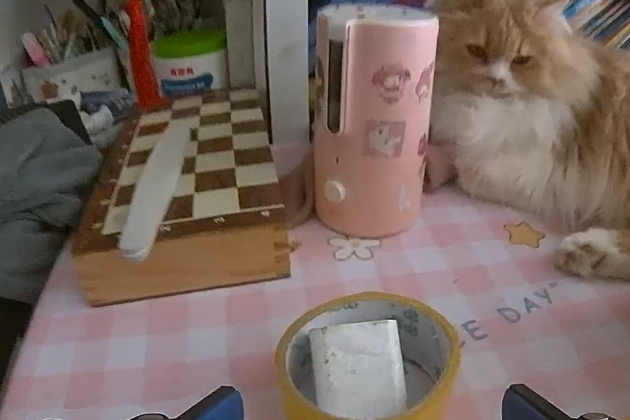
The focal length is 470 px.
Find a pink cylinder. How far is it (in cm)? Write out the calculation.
Position in the image: (372, 121)
Edges: (315, 116), (429, 126)
Size in the image = √((429 - 315)² + (126 - 116)²) = 114 px
True size ≈ 7.9 cm
Distance = focal length · true size / size in the image = 470 · 7.9 / 114 = 32.6 cm
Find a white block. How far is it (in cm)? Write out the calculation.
Position in the image: (359, 369)
Edges: (313, 377), (404, 366)
Size in the image = √((404 - 313)² + (377 - 366)²) = 92 px
True size ≈ 4.4 cm
Distance = focal length · true size / size in the image = 470 · 4.4 / 92 = 22.5 cm
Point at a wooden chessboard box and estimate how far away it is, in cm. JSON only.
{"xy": [183, 215], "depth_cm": 28.8}
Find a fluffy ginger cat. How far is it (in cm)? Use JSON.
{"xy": [580, 140], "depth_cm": 36.8}
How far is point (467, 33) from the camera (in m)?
0.36
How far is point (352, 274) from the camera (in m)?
0.33
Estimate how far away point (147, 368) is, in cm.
25.3
